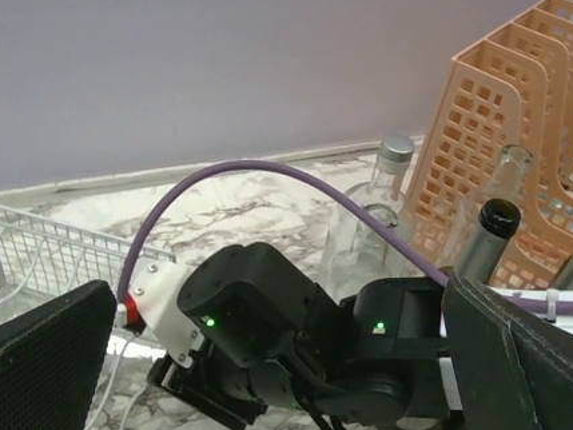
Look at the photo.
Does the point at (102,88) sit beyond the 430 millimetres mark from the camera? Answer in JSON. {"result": true}
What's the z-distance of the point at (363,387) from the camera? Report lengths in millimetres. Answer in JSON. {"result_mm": 340}
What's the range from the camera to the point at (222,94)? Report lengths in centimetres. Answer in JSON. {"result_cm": 80.5}
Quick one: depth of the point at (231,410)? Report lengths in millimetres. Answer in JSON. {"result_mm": 458}
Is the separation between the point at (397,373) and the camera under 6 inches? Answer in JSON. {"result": false}
